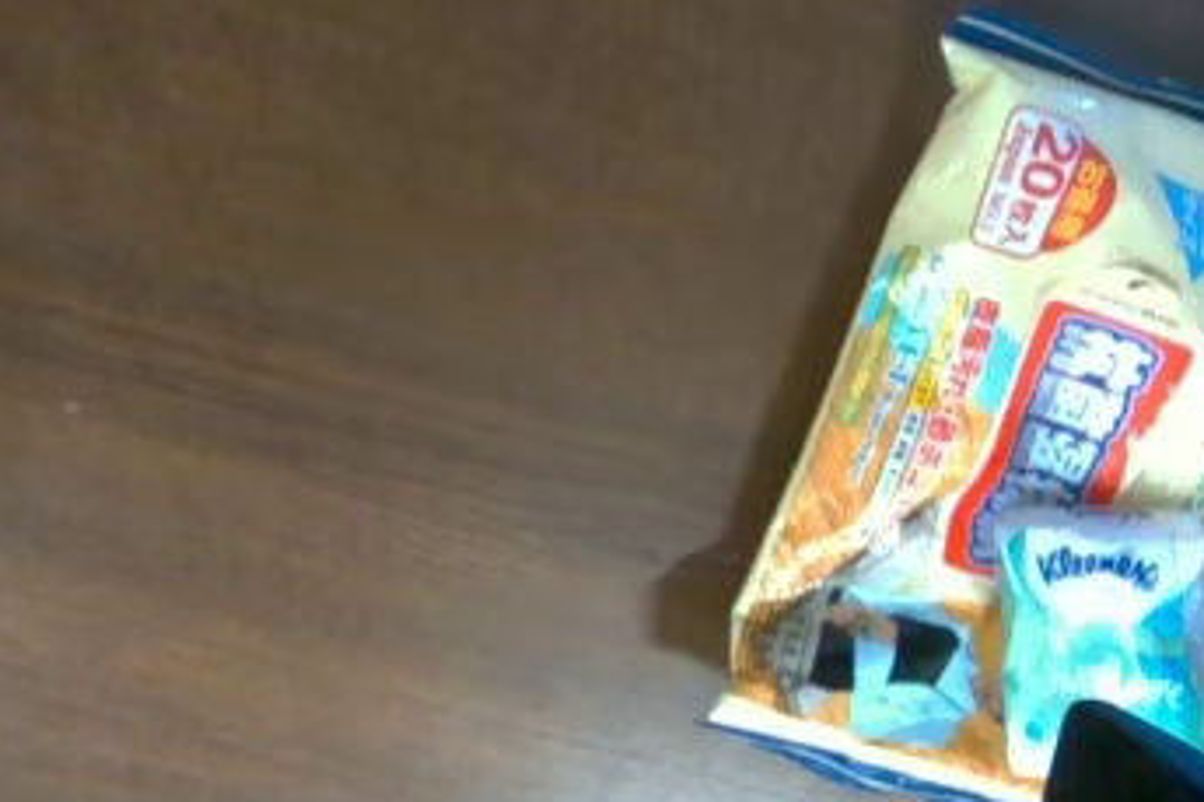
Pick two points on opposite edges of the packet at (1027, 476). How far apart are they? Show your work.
True span ≈ 22.1 cm
Opposite edges: (912, 790), (1173, 84)
Span in the image = √((1173 − 912)² + (790 − 84)²) = 753 px
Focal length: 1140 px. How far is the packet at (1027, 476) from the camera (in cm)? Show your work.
Distance from the camera = focal length × true span / span in the image = 1140 × 22.1 / 753 = 33.5 cm
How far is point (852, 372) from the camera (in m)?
0.333
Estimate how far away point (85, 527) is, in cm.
32.1
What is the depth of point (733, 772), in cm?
36.3
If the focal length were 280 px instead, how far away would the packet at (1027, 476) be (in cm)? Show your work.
Distance from the camera = focal length × true span / span in the image = 280 × 22.1 / 753 = 8.2 cm
